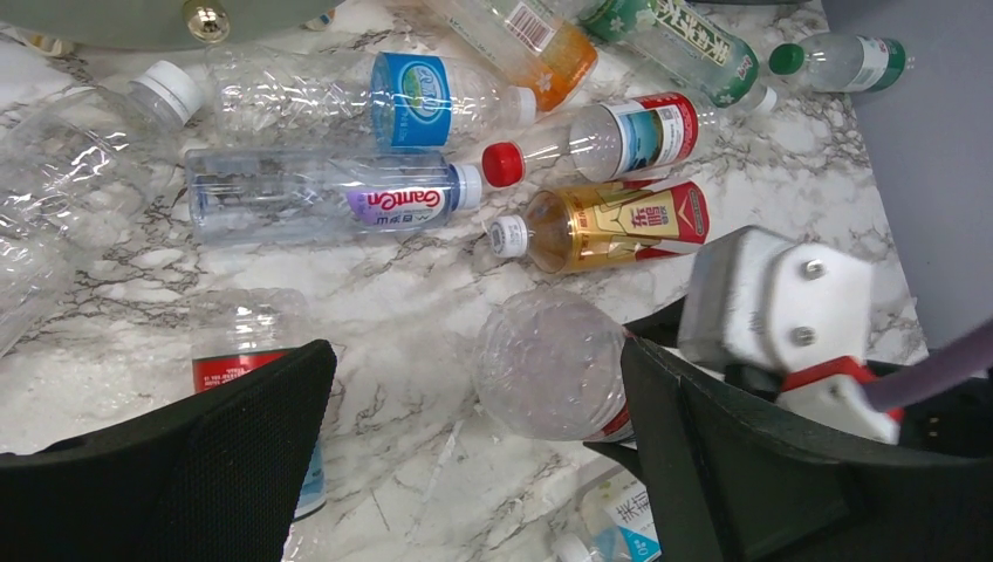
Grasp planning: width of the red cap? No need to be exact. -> 30 mm.
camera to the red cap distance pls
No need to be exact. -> 367 mm.
